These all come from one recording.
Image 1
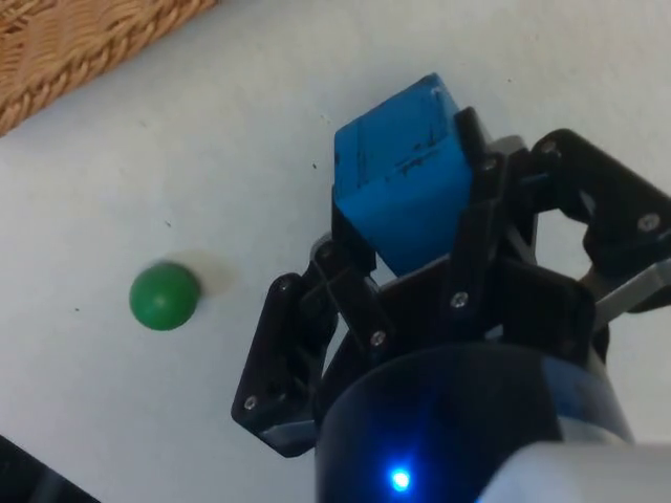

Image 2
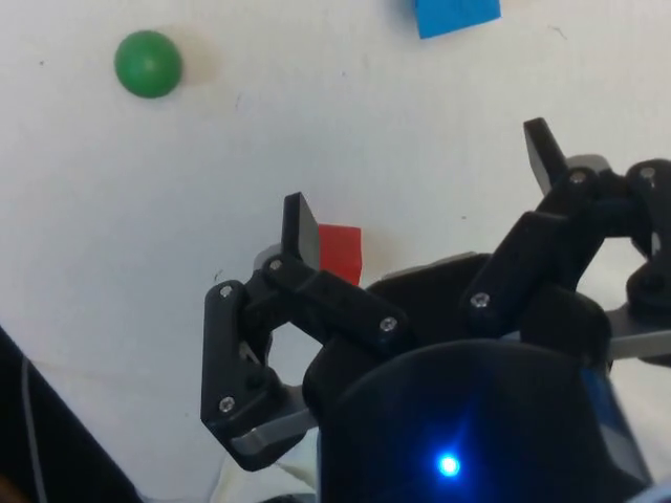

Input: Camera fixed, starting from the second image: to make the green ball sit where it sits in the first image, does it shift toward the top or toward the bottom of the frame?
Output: toward the bottom
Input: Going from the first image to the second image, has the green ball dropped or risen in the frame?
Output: risen
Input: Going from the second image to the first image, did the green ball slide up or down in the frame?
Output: down
